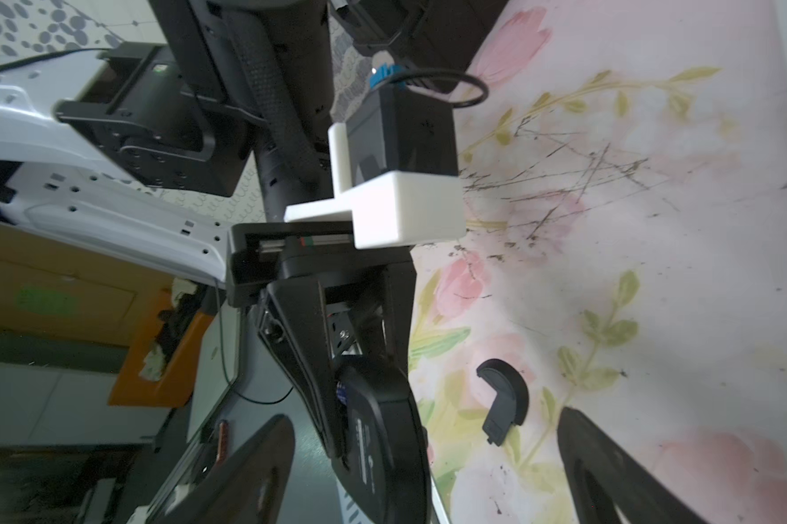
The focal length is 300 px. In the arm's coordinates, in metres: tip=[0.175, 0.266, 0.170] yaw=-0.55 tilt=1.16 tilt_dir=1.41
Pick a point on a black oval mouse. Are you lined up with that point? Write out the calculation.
Black oval mouse: pixel (383, 441)
Where the gripper would land if lowered straight down: (584, 443)
Gap right in the picture ≈ -0.019 m
Gap up in the picture ≈ -0.002 m
Picture right, in the arm's axes = (cos(yaw), sin(yaw)) = (cos(-0.55), sin(-0.55)) = (0.853, -0.523)
Picture up, in the arm's axes = (-sin(yaw), cos(yaw)) = (0.523, 0.853)
Move = gap right × picture right + gap up × picture up = -0.019 × (0.853, -0.523) + (-0.002) × (0.523, 0.853) = (-0.017, 0.008) m
Target = tip + move = (0.175, 0.266) + (-0.017, 0.008) = (0.158, 0.274) m
Length of the move = √((-0.017)² + 0.008²) = 0.019 m
Lined up (within 0.02 m)? 0.019 < 0.02, so yes
